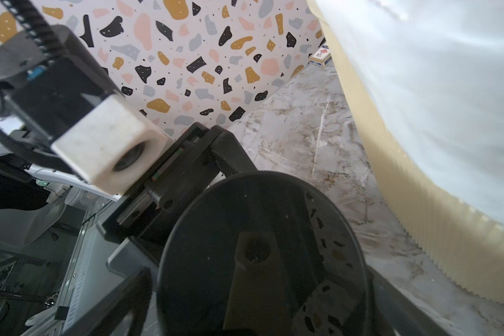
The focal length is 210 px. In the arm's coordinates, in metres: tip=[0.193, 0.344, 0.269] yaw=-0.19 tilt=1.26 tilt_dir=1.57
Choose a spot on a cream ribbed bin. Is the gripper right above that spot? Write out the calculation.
Cream ribbed bin: at (448, 228)
Where the gripper would land: (357, 332)
Gap right in the image ≈ 0.104 m
Gap up in the image ≈ 0.042 m
Image right, in the arm's axes = (cos(yaw), sin(yaw)) = (cos(-0.19), sin(-0.19)) = (0.982, -0.189)
Image up, in the arm's axes = (-sin(yaw), cos(yaw)) = (0.189, 0.982)
Move = gap right * image right + gap up * image up = 0.104 * (0.982, -0.189) + 0.042 * (0.189, 0.982) = (0.110, 0.022) m
New position = tip + move = (0.193, 0.344) + (0.110, 0.022) = (0.303, 0.366) m
Length of the move = sqrt(0.110^2 + 0.022^2) = 0.112 m
Lined up (within 0.02 m)? 0.112 >= 0.02, so no
